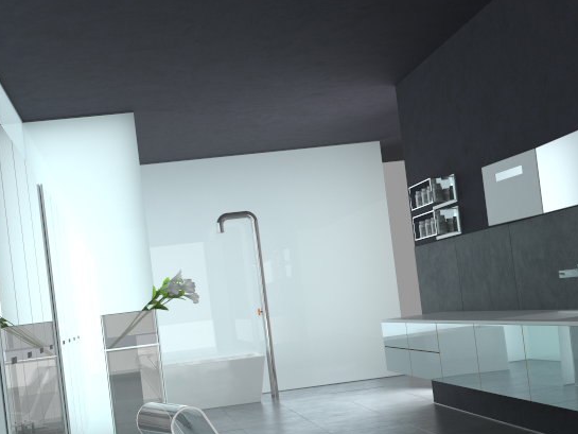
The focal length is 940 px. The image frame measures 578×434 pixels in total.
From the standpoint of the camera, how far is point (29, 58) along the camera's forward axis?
827 centimetres

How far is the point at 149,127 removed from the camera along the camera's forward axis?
470 inches

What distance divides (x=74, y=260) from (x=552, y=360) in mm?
6093

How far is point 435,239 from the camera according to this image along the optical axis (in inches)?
413

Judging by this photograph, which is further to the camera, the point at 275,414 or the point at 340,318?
the point at 340,318

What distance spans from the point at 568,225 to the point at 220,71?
3954 millimetres

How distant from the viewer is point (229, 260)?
1472cm

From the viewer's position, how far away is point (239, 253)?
48.4 ft

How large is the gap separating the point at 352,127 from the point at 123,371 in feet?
18.7

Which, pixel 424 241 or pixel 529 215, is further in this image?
pixel 424 241

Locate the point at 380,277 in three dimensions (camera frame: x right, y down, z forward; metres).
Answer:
(1.45, 0.97, 15.09)

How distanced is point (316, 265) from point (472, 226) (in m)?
5.78

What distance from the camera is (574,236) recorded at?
7.25 m

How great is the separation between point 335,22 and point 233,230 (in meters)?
6.74

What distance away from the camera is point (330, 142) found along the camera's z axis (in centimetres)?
1497

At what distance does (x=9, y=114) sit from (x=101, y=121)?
1.55m

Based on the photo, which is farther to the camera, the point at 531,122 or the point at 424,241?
the point at 424,241

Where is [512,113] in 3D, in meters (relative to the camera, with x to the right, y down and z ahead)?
(1.90, -0.88, 8.20)

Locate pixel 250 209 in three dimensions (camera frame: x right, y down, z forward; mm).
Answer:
(-606, -113, 14862)

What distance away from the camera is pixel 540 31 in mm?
7562

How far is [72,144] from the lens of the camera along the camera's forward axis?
10.7 metres

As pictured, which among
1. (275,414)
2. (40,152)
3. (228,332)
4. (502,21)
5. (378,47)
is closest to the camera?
(502,21)

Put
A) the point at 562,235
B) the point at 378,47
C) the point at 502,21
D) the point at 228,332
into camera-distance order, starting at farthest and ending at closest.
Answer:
the point at 228,332, the point at 378,47, the point at 502,21, the point at 562,235
